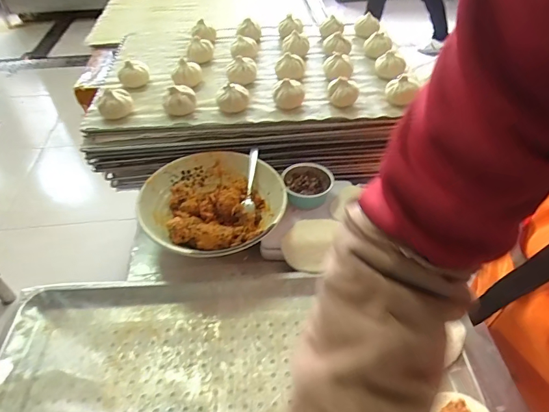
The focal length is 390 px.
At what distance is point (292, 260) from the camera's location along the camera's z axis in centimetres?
57.1

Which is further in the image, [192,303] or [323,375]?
[192,303]

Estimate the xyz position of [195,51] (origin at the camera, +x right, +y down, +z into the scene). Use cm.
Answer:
(-15.4, -30.3, 76.0)

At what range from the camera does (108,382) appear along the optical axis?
469 mm

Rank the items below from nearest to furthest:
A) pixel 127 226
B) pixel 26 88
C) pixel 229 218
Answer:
pixel 229 218 < pixel 127 226 < pixel 26 88

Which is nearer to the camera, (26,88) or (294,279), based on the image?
(294,279)

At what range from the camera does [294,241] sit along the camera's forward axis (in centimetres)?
57.8

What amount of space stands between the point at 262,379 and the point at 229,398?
0.04 metres

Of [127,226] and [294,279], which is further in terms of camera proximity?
[127,226]

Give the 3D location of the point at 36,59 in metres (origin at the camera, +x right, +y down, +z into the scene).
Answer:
(-1.289, -0.792, 2.098)

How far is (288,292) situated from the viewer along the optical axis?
55.2 cm

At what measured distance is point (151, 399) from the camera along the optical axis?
45.4 cm

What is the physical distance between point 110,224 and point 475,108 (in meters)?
1.56

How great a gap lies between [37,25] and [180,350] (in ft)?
8.03

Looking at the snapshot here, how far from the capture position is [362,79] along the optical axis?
28.98 inches

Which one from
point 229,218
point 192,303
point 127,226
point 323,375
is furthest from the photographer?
point 127,226

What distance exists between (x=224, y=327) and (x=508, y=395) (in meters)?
0.36

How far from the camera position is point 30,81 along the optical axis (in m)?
2.11

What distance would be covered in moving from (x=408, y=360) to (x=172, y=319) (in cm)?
35.5

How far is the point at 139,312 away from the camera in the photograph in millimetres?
530

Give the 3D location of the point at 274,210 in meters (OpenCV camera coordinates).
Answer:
(0.000, 0.007, 0.587)

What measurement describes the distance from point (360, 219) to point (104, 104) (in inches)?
19.54

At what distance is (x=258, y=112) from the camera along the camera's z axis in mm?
658
